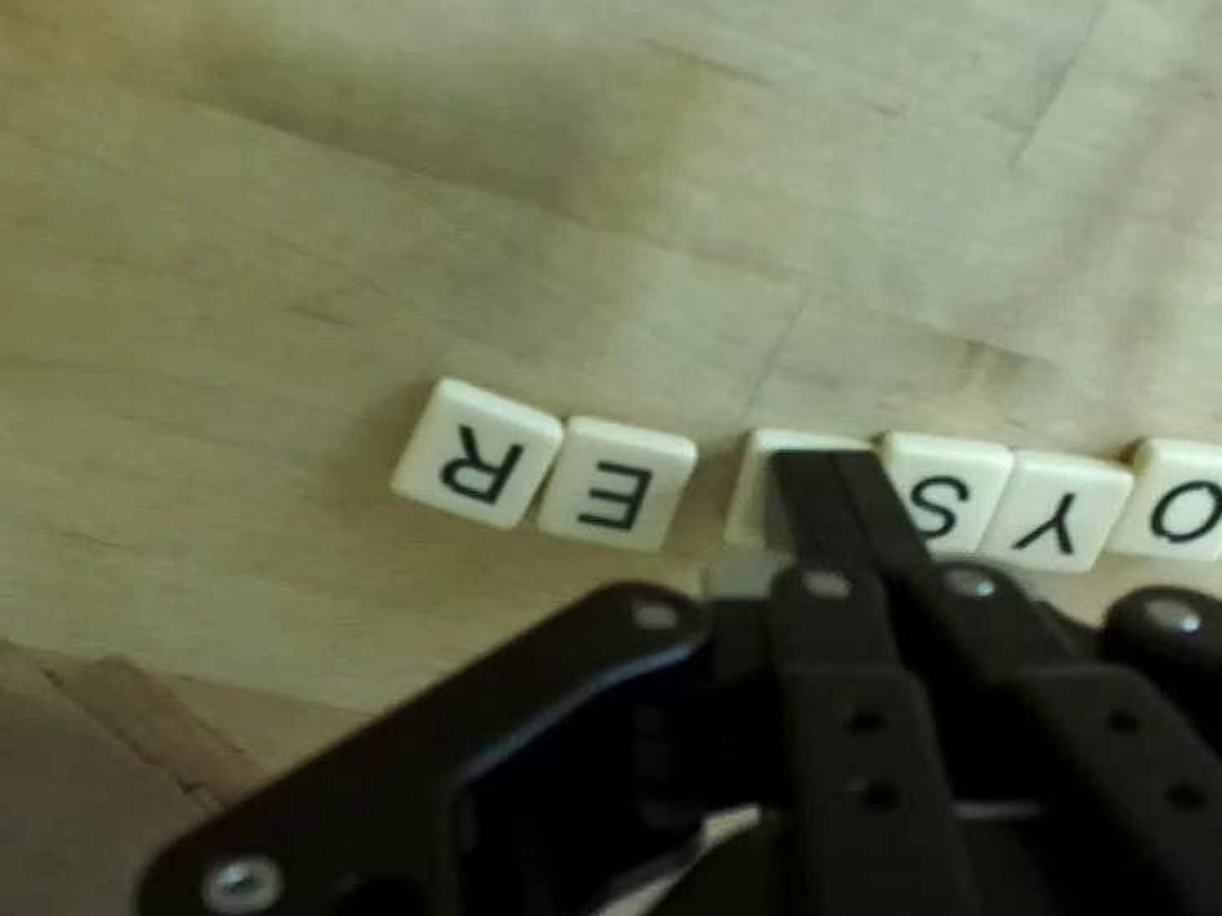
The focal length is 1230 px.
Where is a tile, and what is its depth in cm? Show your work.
Pixel: (480, 450)
Edges: (413, 432), (542, 479)
Size in the image = √((542 − 413)² + (479 − 432)²) = 137 px
True size ≈ 1.9 cm
Distance = focal length × true size ÷ size in the image = 1230 × 1.9 ÷ 137 = 17.1 cm
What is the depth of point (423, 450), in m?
0.165
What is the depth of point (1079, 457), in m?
0.176
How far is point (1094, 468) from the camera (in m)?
0.176
